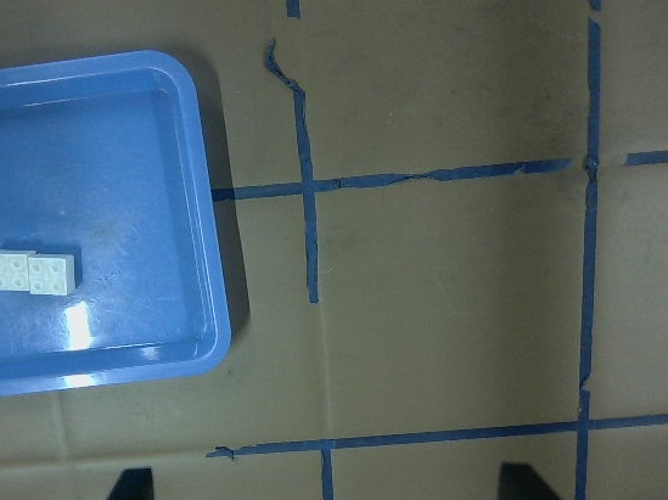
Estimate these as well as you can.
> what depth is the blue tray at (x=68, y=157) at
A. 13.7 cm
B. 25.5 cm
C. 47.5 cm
C. 47.5 cm
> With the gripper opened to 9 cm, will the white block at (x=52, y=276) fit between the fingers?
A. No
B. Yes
B. Yes
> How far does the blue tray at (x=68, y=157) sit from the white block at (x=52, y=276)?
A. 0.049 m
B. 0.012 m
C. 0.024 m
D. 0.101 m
D. 0.101 m
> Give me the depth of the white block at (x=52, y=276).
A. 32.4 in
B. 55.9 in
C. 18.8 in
C. 18.8 in
